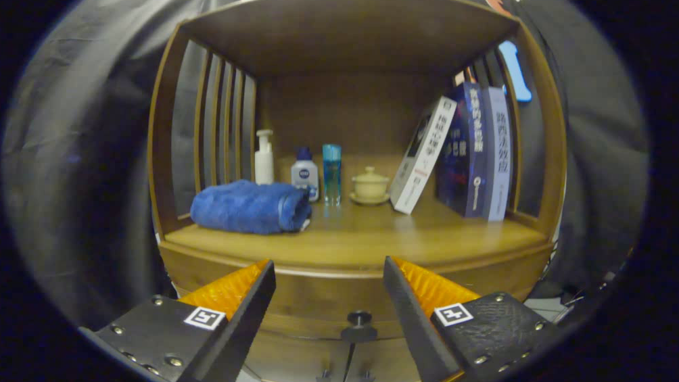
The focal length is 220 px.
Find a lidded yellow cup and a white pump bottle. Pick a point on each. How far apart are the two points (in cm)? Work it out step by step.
Lidded yellow cup: pixel (370, 185), depth: about 43.1 cm
White pump bottle: pixel (264, 158), depth: about 47.2 cm
Difference in the image plane: about 23.4 cm
Depth difference = 47.2 - 43.1 = 4.1 cm
Straight-line distance = sqrt(difference in the image plane^2 + depth difference^2) = sqrt(23.4^2 + 4.1^2) = 23.8 cm
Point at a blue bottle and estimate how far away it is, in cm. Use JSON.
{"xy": [331, 174], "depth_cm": 46.5}
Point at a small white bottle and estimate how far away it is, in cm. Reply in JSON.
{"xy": [304, 174], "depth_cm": 48.1}
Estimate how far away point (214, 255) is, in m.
0.220
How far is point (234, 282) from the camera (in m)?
0.105
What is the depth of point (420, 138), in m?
0.422
